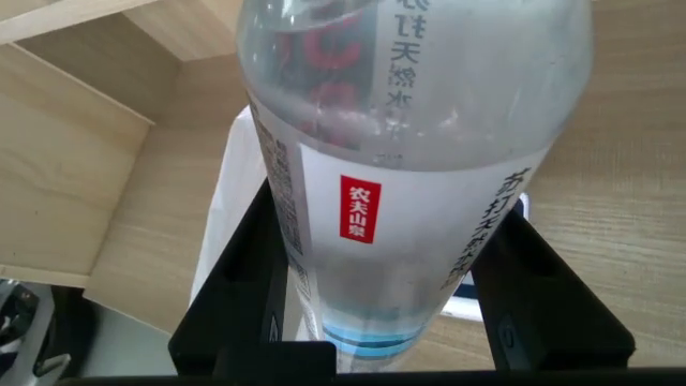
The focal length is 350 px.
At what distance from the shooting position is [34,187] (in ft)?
1.714

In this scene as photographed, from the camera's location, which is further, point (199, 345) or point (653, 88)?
point (653, 88)

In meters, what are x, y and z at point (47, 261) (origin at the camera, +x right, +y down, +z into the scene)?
(-0.469, 0.111, 0.548)

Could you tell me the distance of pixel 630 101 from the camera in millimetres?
342

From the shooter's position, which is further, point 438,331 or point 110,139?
point 110,139

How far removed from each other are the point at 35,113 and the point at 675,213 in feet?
2.568

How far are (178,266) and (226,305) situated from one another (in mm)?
503

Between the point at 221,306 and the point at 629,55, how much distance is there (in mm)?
464

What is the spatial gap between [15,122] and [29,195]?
10.8 cm

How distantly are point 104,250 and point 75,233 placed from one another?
5.5 cm

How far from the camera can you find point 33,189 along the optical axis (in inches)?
20.59

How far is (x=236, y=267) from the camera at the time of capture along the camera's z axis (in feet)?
0.264

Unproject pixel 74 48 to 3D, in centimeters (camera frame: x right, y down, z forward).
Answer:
(-41.0, -21.8, 52.7)

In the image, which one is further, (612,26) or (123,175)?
(123,175)

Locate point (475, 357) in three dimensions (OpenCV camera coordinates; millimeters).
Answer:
(120, 150, 312)

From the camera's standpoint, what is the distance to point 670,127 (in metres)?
0.318

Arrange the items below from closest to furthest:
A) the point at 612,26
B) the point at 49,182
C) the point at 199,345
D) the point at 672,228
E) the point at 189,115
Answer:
1. the point at 199,345
2. the point at 672,228
3. the point at 612,26
4. the point at 49,182
5. the point at 189,115

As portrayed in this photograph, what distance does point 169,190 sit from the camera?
592 millimetres

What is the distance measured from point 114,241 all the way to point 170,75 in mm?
324

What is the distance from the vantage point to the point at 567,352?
6.4 cm

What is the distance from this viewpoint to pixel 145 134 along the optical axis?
65.3 centimetres

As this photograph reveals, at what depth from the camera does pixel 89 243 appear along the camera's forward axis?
595 mm

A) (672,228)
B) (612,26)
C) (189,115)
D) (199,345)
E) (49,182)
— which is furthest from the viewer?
(189,115)
